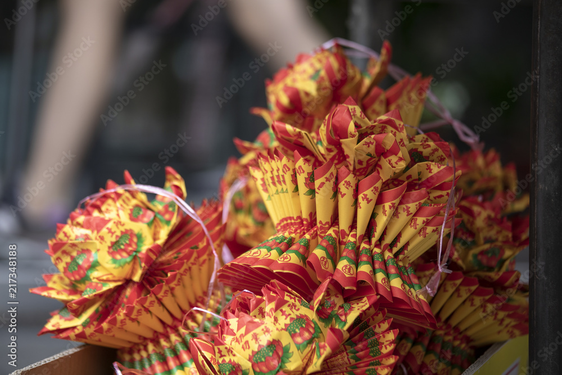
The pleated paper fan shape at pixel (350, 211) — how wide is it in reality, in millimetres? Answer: Approx. 200mm
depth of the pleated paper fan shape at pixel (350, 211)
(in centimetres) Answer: Approx. 53.4cm
